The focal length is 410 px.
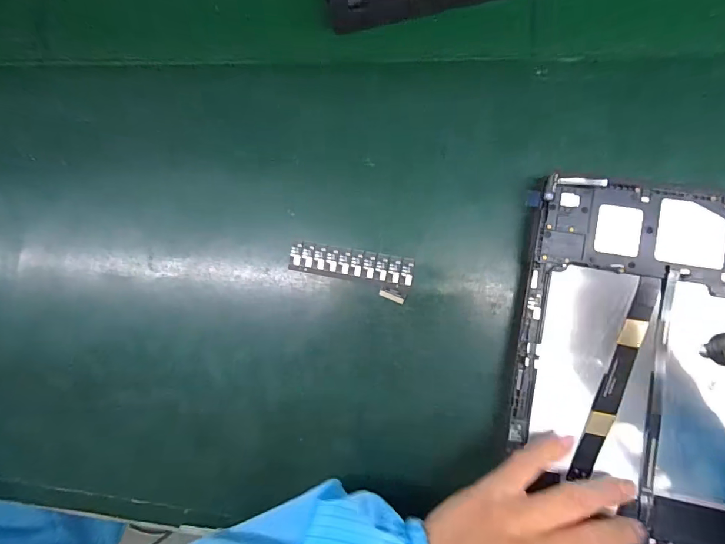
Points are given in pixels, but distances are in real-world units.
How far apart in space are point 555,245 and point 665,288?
0.07 metres

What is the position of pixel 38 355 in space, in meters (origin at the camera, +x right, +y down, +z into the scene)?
(-0.276, 0.072, 0.355)

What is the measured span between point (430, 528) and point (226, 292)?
0.23 meters

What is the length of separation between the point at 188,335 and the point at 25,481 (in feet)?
0.62

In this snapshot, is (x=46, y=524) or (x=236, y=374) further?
(x=46, y=524)

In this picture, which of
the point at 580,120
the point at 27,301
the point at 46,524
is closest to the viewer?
the point at 580,120

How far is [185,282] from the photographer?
0.35 metres

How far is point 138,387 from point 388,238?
239 millimetres

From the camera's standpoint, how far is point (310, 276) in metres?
0.33

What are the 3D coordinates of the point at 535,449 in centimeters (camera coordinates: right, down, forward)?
(10.8, 11.1, 25.5)

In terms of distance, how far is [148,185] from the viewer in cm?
36.1

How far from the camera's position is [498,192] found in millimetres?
320

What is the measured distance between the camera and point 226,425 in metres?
0.33

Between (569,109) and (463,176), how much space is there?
3.65 inches

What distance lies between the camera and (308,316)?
329mm

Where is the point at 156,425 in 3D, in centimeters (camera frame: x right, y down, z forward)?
(-16.7, 12.4, 33.7)

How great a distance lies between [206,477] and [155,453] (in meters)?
0.05

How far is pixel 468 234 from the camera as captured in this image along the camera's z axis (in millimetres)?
321

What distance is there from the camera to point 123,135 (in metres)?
0.36

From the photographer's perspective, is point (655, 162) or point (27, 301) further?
point (27, 301)

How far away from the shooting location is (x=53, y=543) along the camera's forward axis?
21.84 inches

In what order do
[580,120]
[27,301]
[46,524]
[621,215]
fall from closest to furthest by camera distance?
[621,215] < [580,120] < [27,301] < [46,524]

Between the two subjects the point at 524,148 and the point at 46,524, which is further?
the point at 46,524
